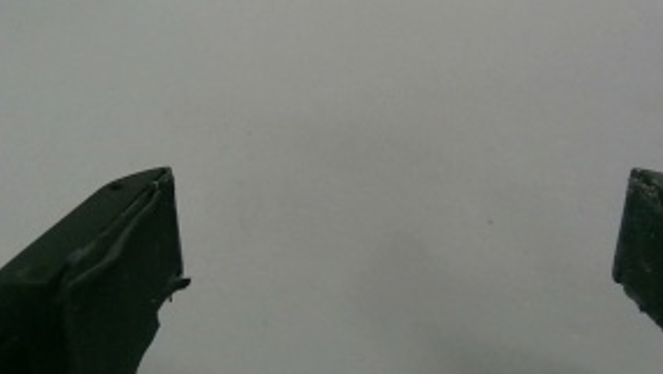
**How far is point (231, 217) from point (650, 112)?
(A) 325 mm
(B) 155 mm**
B

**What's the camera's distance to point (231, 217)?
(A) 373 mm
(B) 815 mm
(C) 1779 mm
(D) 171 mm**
D

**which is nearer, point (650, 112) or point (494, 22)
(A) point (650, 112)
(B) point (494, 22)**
A

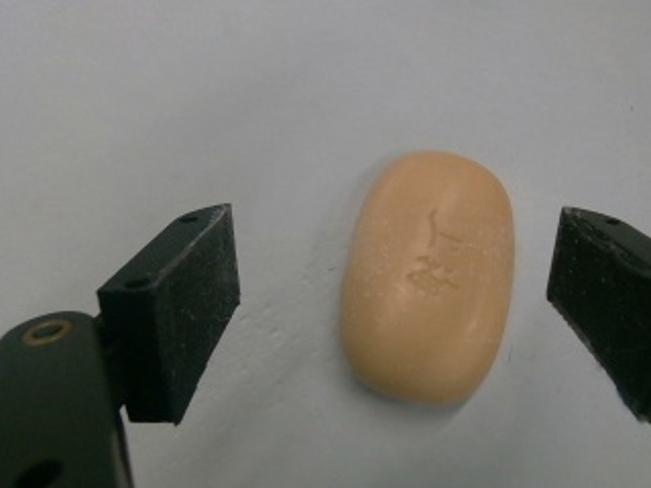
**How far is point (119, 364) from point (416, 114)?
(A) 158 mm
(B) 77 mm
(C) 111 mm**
A

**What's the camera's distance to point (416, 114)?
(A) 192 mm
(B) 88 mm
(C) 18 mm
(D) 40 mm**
A

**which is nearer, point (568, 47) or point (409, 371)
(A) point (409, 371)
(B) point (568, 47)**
A

